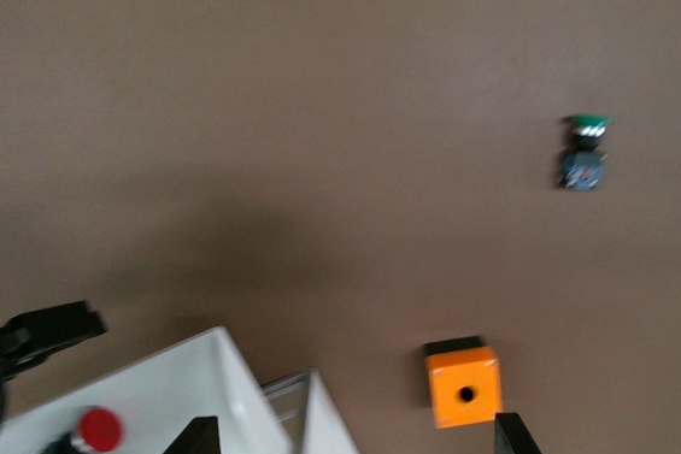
Q: Size comparison in the real world: which is bigger, the orange box at x=462, y=365 or the red cap at x=100, y=428?
A: the orange box
Q: To bring the orange box at x=462, y=365 to the red cap at x=100, y=428, is the motion to the right or to the left in the image?
A: left
